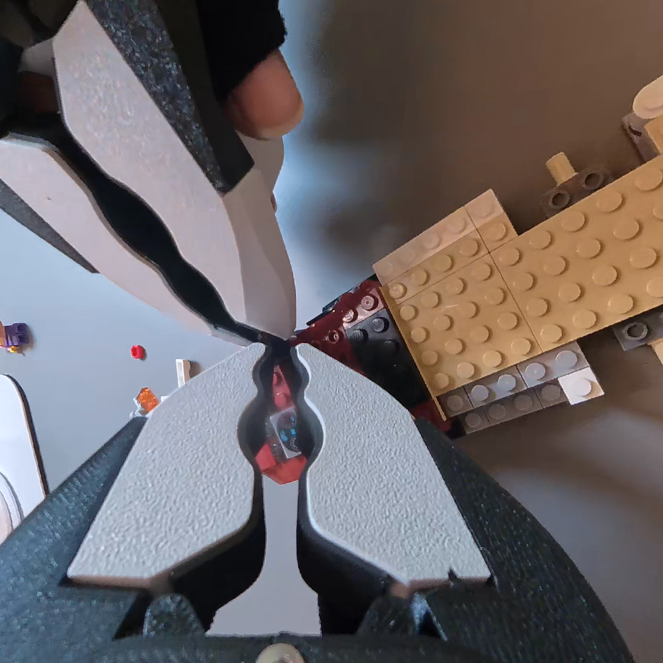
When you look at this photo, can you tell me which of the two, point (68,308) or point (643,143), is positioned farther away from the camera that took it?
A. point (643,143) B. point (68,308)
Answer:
B
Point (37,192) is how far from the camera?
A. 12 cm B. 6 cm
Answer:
A
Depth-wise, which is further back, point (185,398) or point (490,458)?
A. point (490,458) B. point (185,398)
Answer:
A
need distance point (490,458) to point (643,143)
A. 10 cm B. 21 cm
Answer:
A
